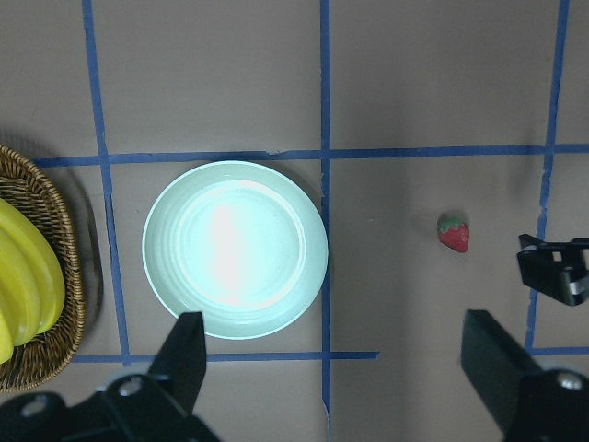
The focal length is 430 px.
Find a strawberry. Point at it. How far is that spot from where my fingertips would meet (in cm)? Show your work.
Where the fingertips would meet: pixel (332, 323), depth: about 15.9 cm
Strawberry: pixel (453, 230), depth: about 45.1 cm
Ahead = object depth - fingertip depth = 45.1 - 15.9 = 29.2 cm
Right of the fingertips: about 14.7 cm
Down from the fingertips: about -2.7 cm
Straight-line distance = sqrt(ahead^2 + right^2 + down^2) = sqrt(29.2^2 + 14.7^2 + (-2.7)^2) = 32.8 cm
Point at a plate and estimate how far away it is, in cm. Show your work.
Position in the image: (234, 246)
Opposite edges: (154, 205), (316, 293)
Size in the image = sqrt((316 - 154)^2 + (293 - 205)^2) = 184 px
True size: about 19.8 cm
Depth = focal length * true size / size in the image = 430 * 19.8 / 184 = 46.3 cm
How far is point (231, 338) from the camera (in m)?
0.485
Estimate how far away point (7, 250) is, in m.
0.414
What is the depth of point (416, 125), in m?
0.455
